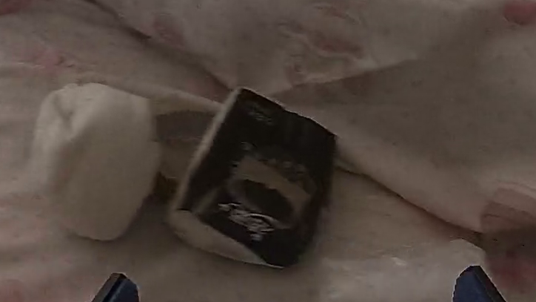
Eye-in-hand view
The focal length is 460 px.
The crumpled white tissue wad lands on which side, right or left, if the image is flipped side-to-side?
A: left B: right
B
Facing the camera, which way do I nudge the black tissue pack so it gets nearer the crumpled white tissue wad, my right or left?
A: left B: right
B
